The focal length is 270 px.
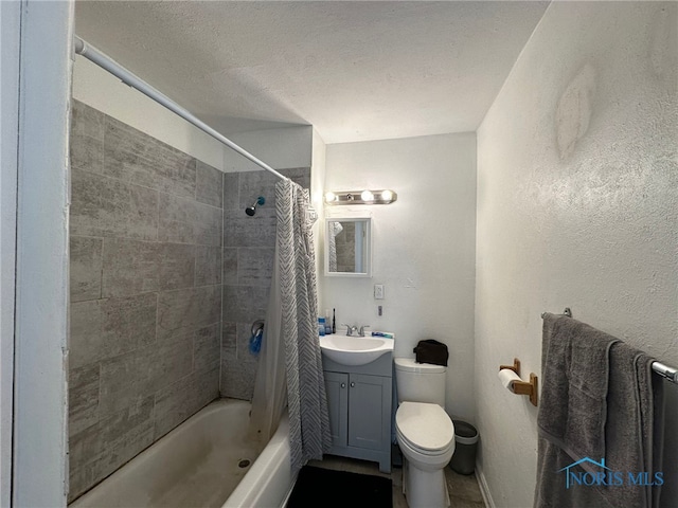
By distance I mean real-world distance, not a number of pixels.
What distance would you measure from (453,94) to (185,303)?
207 centimetres

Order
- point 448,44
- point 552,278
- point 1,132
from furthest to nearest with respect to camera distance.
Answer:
point 448,44
point 552,278
point 1,132

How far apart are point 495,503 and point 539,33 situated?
226 centimetres

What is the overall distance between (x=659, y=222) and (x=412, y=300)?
1563mm

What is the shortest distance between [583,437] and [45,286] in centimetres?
110

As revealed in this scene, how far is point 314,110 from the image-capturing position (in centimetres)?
175

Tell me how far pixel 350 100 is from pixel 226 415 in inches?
90.2

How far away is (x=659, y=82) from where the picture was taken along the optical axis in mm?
590

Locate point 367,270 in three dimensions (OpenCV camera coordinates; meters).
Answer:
(0.22, 0.13, 2.12)

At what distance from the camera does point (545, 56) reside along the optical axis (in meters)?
1.04

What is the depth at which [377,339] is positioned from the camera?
6.56 feet

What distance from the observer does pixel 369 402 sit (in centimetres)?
182

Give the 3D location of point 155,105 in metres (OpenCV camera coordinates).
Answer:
(-1.03, -0.83, 1.50)

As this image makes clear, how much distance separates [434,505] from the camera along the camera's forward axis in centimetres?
146

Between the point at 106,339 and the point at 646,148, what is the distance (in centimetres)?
200

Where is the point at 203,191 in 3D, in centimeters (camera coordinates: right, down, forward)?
(-94, -44, 187)

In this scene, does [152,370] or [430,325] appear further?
[430,325]

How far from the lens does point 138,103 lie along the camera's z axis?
4.59 ft

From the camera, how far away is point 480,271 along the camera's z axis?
1873 mm

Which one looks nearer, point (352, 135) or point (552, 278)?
point (552, 278)

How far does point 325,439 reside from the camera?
1.77 meters

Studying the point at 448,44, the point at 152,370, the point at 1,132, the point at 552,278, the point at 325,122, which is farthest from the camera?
the point at 325,122

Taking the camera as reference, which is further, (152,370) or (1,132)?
(152,370)
